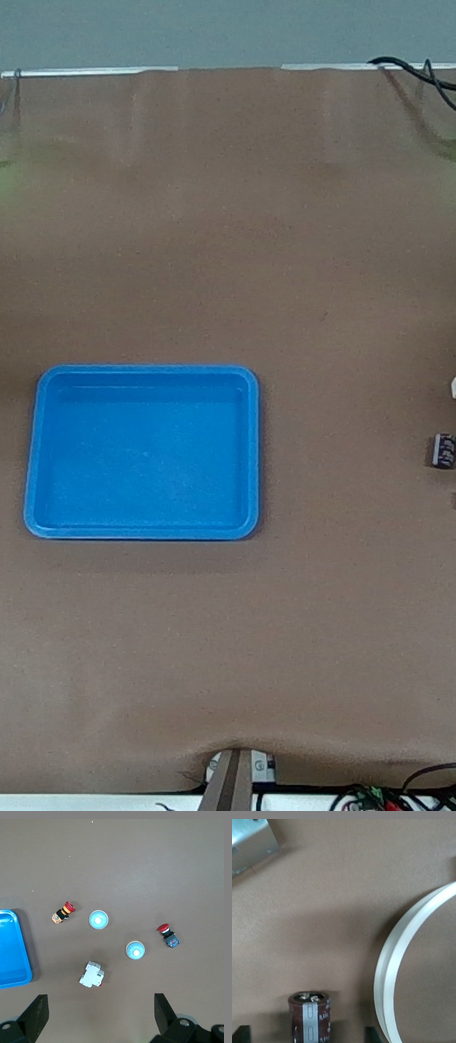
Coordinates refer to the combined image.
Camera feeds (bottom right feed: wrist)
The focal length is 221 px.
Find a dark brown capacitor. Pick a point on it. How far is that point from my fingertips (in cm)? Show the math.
Where the fingertips would meet: pixel (307, 1040), depth: about 16.4 cm
Dark brown capacitor: pixel (310, 1041), depth: about 14.6 cm
Ahead = object depth - fingertip depth = 14.6 - 16.4 = -1.8 cm
Right of the fingertips: about 0.3 cm
Down from the fingertips: about -0.6 cm
Total distance = sqrt(ahead^2 + right^2 + down^2) = sqrt((-1.8)^2 + 0.3^2 + (-0.6)^2) = 1.9 cm
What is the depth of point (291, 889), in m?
0.158
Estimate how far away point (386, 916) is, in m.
0.162
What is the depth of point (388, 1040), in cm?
16.0
